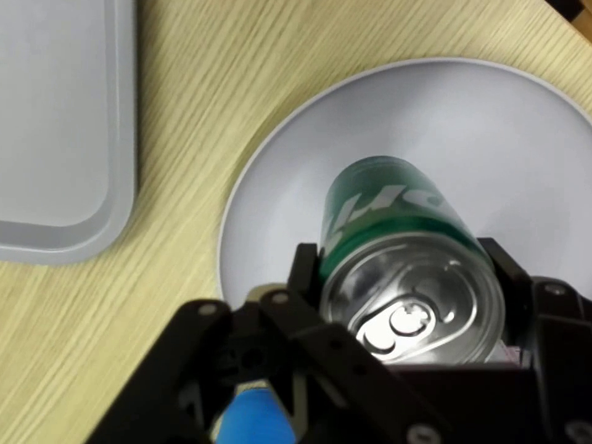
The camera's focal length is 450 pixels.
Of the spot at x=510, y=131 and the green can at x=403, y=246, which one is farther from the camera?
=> Looks like the spot at x=510, y=131.
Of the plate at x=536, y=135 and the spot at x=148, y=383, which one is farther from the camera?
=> Looks like the plate at x=536, y=135.
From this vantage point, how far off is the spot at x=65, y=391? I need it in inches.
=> Depth: 14 inches.
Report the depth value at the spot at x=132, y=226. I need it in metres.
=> That's 0.30 metres.
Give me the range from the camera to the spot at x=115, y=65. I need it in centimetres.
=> The depth is 24 centimetres.
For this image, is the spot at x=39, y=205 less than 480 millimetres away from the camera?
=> yes
